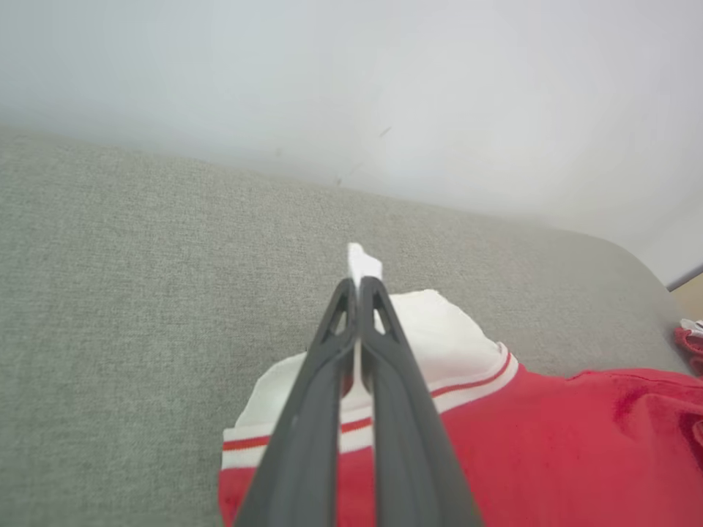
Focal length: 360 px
Prompt: Of the spot at pixel column 94, row 320 and the spot at pixel column 614, row 71, which is a longer way from the camera?
Response: the spot at pixel column 614, row 71

Prompt: Give me the depth of the spot at pixel column 657, row 231.
Response: around 81.2 cm

Prompt: Could you tell me how far apart the pale wall at column 398, row 72 and the spot at pixel column 164, row 440 really are?
Response: around 42.6 cm

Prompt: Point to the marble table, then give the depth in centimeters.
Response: I don't see any marble table in this image.

